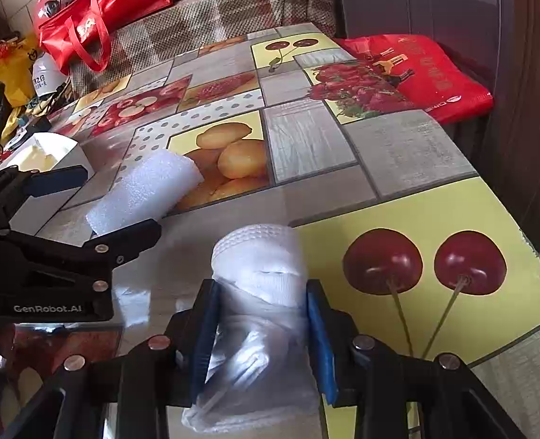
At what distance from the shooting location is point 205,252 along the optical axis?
17.1 centimetres

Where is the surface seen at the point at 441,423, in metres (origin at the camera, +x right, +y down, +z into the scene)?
(0.042, 0.050, 0.049)

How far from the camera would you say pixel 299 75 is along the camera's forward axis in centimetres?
31.6

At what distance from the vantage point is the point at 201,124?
0.945ft

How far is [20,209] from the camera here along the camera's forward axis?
8.16 inches

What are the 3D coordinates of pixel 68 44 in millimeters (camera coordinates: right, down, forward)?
(-539, -469, 542)

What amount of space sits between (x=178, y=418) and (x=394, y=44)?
0.72 meters

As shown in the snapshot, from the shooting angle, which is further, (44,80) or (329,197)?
(44,80)

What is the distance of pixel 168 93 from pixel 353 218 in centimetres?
35.7

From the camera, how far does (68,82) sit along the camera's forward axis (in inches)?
28.85

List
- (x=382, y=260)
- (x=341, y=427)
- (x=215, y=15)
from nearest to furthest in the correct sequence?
(x=341, y=427), (x=382, y=260), (x=215, y=15)

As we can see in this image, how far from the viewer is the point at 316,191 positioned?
0.18 m

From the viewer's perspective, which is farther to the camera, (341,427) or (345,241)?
(345,241)

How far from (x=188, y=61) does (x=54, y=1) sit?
0.64 metres

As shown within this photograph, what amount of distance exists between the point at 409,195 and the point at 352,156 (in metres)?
0.05

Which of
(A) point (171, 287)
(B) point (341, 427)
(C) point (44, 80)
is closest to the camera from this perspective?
(B) point (341, 427)

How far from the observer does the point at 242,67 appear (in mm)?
384

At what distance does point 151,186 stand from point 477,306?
21.2cm

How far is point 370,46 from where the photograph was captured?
0.56m

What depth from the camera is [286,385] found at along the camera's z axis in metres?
0.09

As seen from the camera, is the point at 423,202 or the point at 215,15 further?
the point at 215,15

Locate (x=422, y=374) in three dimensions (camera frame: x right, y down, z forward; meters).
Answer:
(0.045, 0.045, 0.069)

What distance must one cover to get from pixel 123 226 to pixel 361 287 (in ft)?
0.51
